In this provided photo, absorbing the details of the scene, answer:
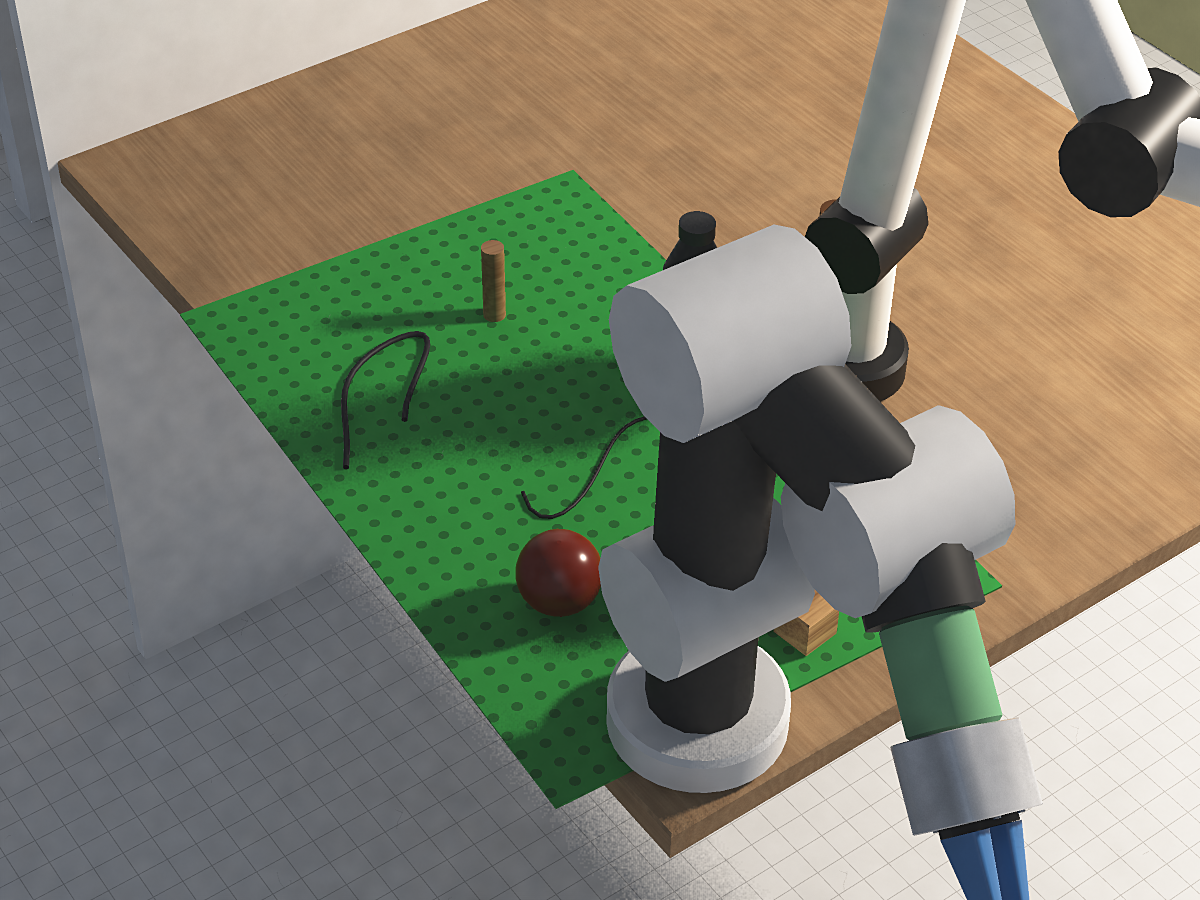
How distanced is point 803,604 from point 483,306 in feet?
1.795

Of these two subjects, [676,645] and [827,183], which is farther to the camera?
[827,183]

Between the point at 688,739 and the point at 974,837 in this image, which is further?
the point at 688,739

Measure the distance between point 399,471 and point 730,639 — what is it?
0.427 m

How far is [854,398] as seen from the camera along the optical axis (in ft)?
4.480

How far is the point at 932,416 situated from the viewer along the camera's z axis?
1423 millimetres

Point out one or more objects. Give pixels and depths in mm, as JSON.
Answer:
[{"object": "cylinder", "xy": [493, 280], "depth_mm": 1927}]

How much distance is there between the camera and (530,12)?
232.4 cm

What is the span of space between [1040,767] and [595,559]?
1.007 m

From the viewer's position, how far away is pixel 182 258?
79.64 inches

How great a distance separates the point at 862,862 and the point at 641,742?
2.983 feet

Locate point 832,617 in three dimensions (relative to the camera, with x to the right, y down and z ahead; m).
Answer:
(0.175, 0.126, 1.676)

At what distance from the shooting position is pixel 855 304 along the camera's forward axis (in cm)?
183.2

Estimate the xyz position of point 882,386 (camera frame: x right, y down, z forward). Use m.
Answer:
(0.237, -0.053, 1.874)

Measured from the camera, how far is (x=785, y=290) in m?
1.328

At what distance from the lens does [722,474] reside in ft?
4.586

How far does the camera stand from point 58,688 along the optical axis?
2.581 meters

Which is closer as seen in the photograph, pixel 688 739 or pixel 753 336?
pixel 753 336
